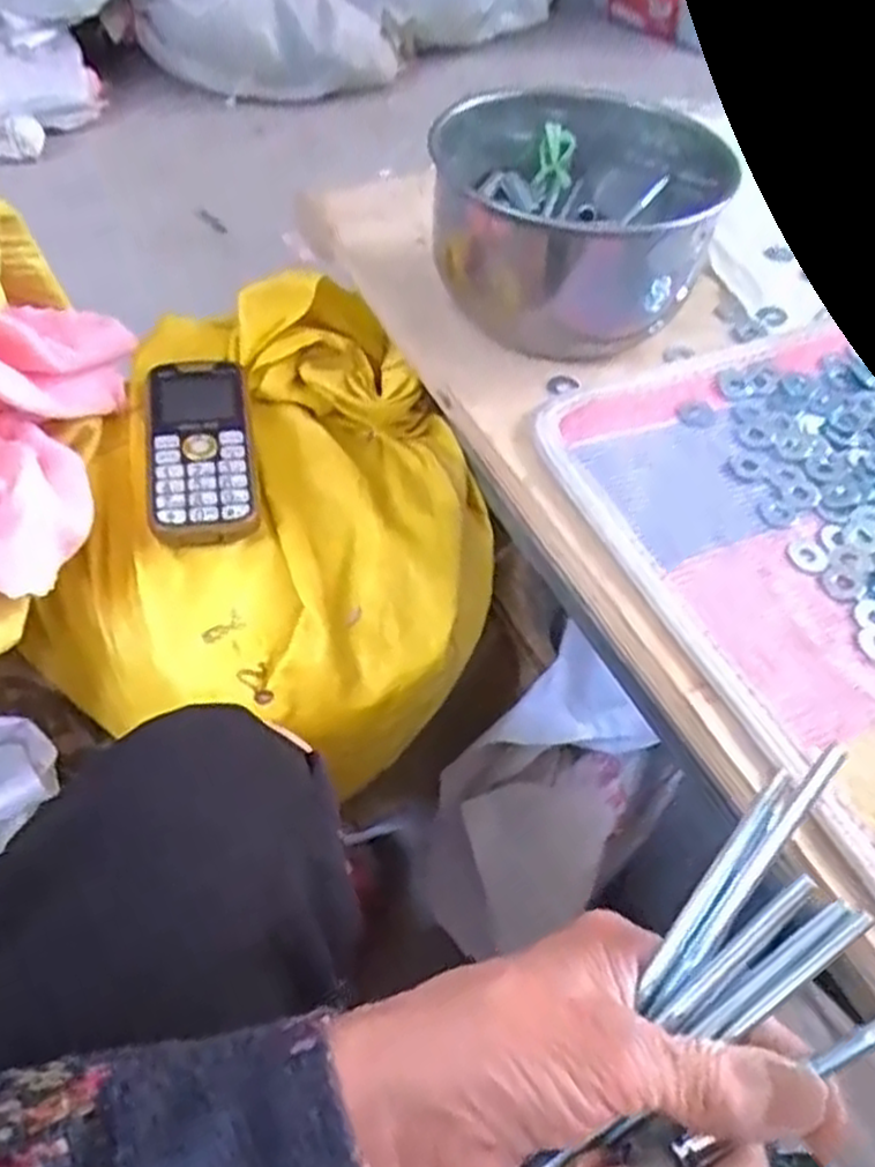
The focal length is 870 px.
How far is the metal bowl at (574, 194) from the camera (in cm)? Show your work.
Edges: (434, 192), (736, 192)
Real span across the line of sight ≈ 18.4 cm
Span in pixels = 736 − 434 = 302 px
Distance = focal length × real span / span in pixels = 870 × 18.4 / 302 = 53.0 cm
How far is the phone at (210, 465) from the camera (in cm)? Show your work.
Edges: (196, 361), (209, 545)
Real span across the line of sight ≈ 10.8 cm
Span in pixels = √((209 − 196)² + (545 − 361)²) = 184 px
Distance = focal length × real span / span in pixels = 870 × 10.8 / 184 = 51.1 cm
